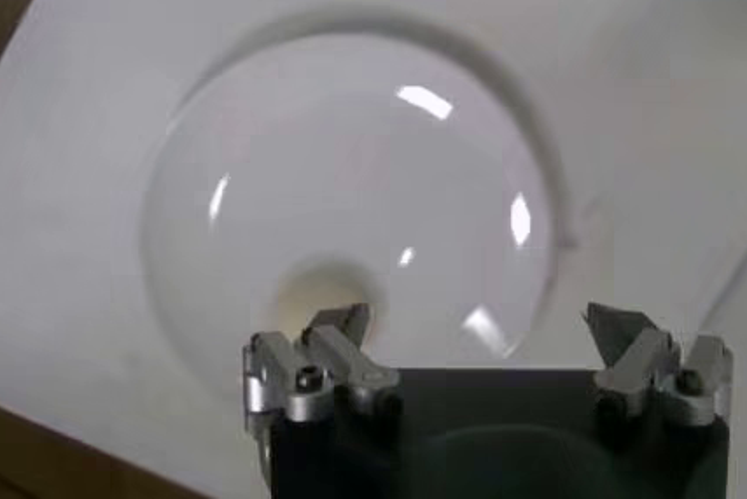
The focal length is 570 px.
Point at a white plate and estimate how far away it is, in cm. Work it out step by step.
Pixel: (347, 182)
Opposite edges: (142, 238), (541, 176)
Size in pixels = √((541 - 142)² + (238 - 176)²) = 404 px
True size ≈ 29.9 cm
Distance from the camera = focal length · true size / size in pixels = 570 · 29.9 / 404 = 42.2 cm
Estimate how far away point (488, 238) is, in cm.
46.0
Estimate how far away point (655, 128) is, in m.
0.479
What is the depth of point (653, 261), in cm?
49.9
